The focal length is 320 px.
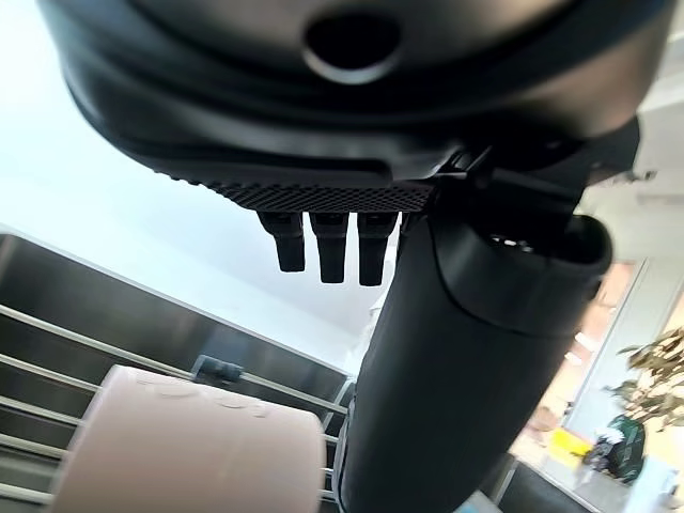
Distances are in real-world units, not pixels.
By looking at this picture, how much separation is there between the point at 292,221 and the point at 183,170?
64 millimetres

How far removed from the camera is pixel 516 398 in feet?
0.227

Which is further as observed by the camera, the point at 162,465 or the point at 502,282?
the point at 162,465

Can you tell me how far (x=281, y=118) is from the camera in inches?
1.88

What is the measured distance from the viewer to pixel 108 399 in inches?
6.20

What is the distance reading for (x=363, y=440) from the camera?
87 mm

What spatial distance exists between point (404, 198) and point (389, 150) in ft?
0.080

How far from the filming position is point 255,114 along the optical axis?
0.156ft

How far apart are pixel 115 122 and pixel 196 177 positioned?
0.047 feet

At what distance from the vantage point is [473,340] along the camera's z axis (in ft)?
0.212

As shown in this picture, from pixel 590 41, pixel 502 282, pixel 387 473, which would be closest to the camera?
pixel 590 41

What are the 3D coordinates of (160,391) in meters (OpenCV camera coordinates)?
(-0.103, 0.064, 0.171)

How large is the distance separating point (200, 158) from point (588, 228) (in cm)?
7.2

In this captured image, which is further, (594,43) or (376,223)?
(376,223)

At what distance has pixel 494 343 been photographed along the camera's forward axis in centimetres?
6.4

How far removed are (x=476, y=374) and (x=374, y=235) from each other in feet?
0.263

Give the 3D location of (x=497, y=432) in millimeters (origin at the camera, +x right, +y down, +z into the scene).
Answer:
(32, 37, 74)

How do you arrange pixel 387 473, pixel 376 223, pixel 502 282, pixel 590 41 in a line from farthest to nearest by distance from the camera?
pixel 376 223
pixel 387 473
pixel 502 282
pixel 590 41

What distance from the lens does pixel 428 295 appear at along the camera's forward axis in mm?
65

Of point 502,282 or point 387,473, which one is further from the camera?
point 387,473

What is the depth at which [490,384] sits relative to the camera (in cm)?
6.8

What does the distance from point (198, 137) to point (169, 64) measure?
11 millimetres

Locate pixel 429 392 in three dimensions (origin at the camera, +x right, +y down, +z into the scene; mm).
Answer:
(16, 27, 72)
